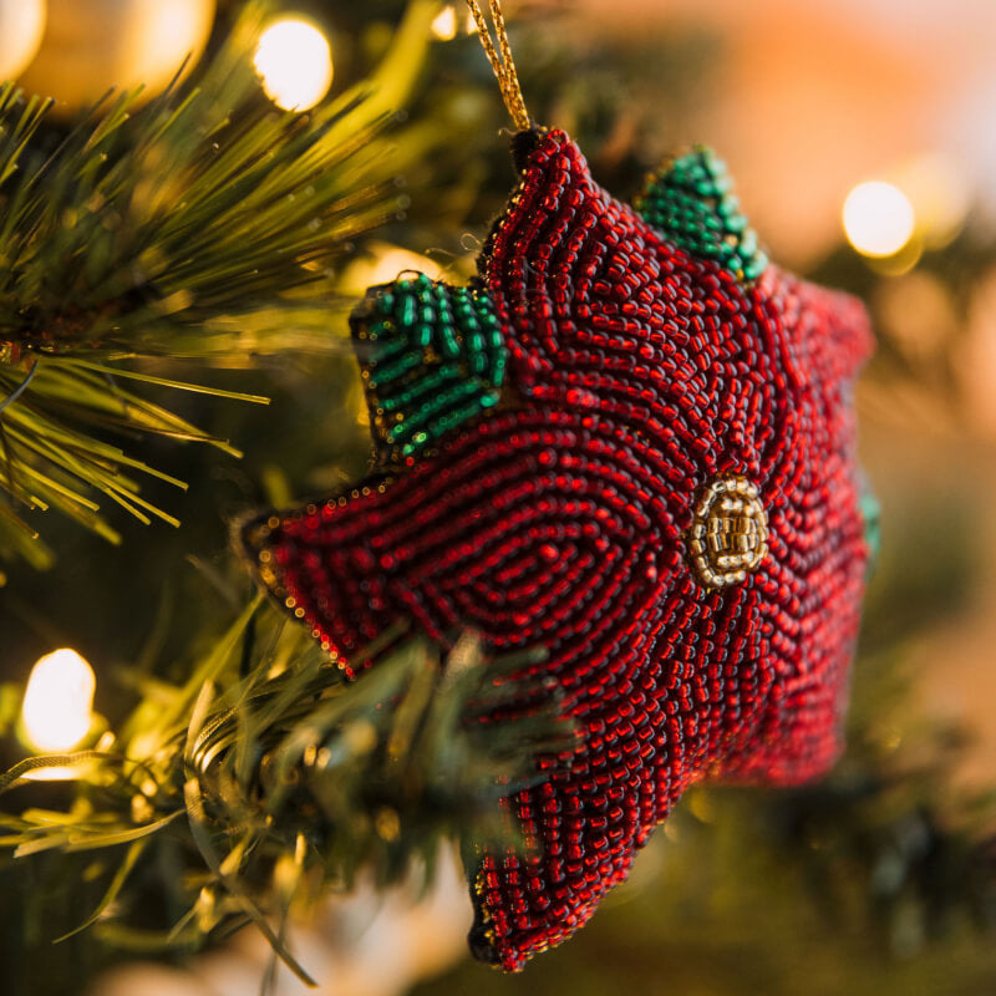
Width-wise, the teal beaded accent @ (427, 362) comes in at 22mm.
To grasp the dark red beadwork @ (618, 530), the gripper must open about 90mm.
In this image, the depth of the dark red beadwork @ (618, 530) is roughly 179mm.
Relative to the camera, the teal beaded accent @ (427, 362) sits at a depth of 174mm.
